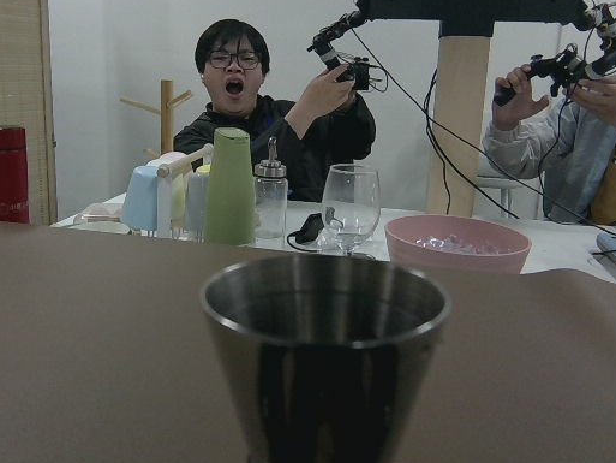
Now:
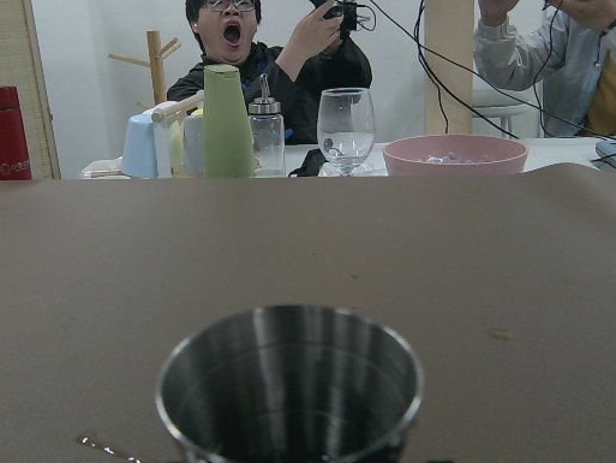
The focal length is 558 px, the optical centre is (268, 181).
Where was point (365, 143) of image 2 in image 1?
[368, 221]
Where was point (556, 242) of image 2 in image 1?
[558, 363]
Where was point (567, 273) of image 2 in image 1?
[569, 404]
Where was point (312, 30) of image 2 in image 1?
[324, 91]
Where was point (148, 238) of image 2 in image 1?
[142, 310]
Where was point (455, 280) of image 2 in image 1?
[455, 400]
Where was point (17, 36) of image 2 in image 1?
[31, 63]
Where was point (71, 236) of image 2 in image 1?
[63, 298]
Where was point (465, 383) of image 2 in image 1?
out of view
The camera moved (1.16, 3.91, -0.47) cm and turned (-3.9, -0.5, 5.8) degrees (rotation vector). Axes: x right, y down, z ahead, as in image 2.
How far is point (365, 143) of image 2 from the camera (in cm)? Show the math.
Same point in image 1: (368, 221)
Lens distortion: small
Without the rotation = (368, 221) rotated by (3.9, 0.5, -5.8) degrees = (374, 173)
Shift in y = 173 - 143 = 30 px
Pixels from centre = 173 - 181 = -8 px
Depth = (focal length * move down - pixels from centre * move ahead) / shift = (558 * 3.91 - (-8) * (-0.47)) / 30 = (2181.78 - 3.76) / 30 = 2178.02 / 30 = 72.6 cm
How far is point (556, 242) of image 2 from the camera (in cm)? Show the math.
Same point in image 1: (558, 363)
Lens distortion: small
Without the rotation = (558, 363) rotated by (3.9, 0.5, -5.8) degrees = (574, 293)
Shift in y = 293 - 242 = 51 px
Pixels from centre = 293 - 181 = 112 px
Depth = (focal length * move down - pixels from centre * move ahead) / shift = (558 * 3.91 - 112 * (-0.47)) / 51 = (2181.78 - (-52.64)) / 51 = 2234.42 / 51 = 43.8 cm
